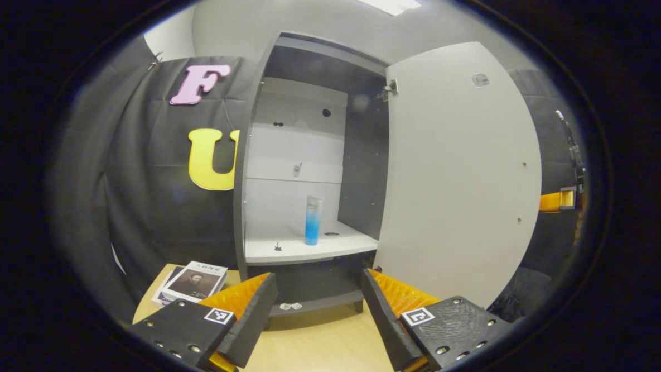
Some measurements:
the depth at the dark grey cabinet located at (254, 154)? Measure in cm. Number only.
57.7
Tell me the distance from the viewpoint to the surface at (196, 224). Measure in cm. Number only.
61.6
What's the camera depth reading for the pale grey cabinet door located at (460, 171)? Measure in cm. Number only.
28.2
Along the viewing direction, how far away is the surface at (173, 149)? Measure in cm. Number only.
55.8
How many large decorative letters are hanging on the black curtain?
There are two large letters on the curtain.
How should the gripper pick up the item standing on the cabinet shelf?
Close the jaws gently around its sides and lift it straight up, keeping it upright, before drawing it out of the cabinet.
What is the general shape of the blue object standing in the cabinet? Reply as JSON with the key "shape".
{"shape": "cylindrical"}
